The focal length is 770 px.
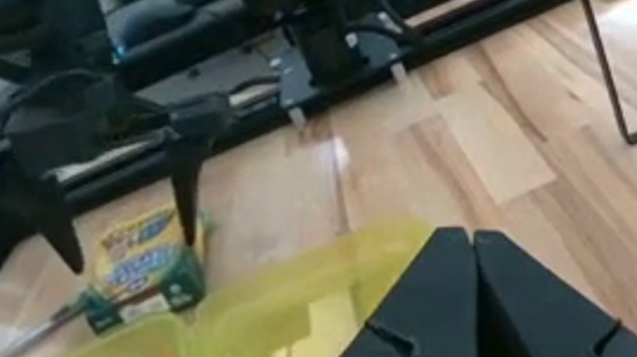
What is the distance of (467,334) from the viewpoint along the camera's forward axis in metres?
0.07

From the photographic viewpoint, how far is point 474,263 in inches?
3.61

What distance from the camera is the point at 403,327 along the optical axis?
0.244 feet

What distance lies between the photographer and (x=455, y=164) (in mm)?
546

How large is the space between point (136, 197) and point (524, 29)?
0.41 meters

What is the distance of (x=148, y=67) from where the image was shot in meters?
1.13

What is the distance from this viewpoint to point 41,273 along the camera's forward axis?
2.333ft

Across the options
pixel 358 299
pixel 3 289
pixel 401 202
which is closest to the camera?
pixel 358 299

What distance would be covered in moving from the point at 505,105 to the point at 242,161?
262 millimetres

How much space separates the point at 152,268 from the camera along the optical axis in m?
0.54

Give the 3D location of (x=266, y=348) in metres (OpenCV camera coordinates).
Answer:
(-0.028, 0.095, 0.446)

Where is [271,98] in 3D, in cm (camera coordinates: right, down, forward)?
(-4.7, -8.4, 80.3)

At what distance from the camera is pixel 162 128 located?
0.53 m

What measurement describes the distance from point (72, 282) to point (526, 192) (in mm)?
391

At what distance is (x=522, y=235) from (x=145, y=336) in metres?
0.23

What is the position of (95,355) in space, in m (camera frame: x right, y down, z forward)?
(-0.127, 0.102, 0.469)

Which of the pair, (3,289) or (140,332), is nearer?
(140,332)

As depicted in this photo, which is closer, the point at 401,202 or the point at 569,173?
the point at 569,173

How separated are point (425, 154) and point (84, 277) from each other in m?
0.30

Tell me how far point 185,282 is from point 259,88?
0.38m

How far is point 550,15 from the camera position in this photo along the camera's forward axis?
72.5 cm

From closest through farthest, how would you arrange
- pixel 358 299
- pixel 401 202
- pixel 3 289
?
1. pixel 358 299
2. pixel 401 202
3. pixel 3 289
